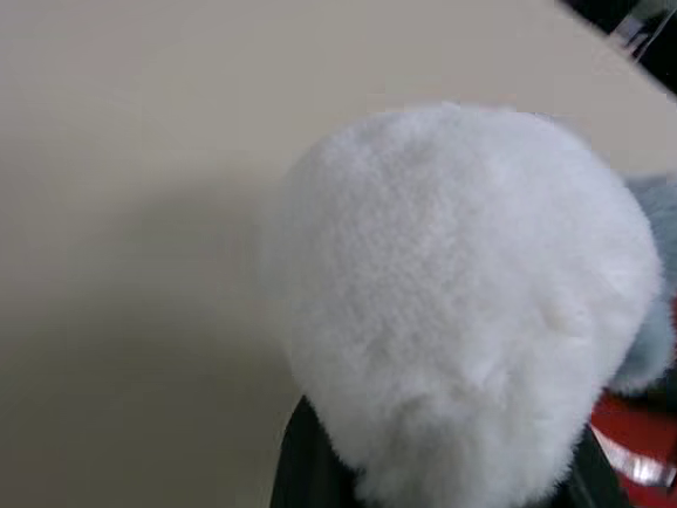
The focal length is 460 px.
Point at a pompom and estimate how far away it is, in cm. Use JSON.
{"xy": [462, 303], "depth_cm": 5.7}
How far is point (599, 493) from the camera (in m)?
0.060
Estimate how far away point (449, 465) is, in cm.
5.6
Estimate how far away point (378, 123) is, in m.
0.074
